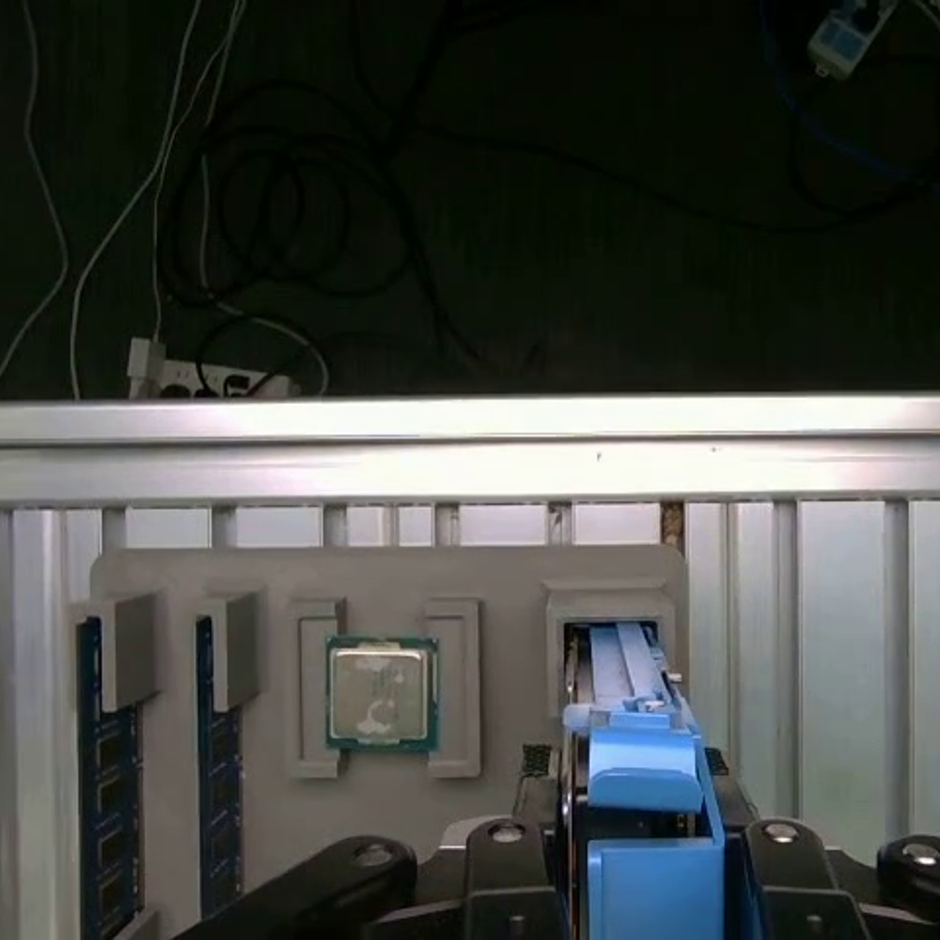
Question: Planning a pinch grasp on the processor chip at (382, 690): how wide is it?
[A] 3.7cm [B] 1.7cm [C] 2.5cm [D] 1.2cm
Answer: [A]

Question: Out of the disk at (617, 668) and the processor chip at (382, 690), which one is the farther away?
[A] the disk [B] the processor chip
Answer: [B]

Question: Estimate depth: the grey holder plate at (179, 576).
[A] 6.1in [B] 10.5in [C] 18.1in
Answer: [B]

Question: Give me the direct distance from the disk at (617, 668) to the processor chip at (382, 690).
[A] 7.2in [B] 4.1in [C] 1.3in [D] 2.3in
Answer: [B]

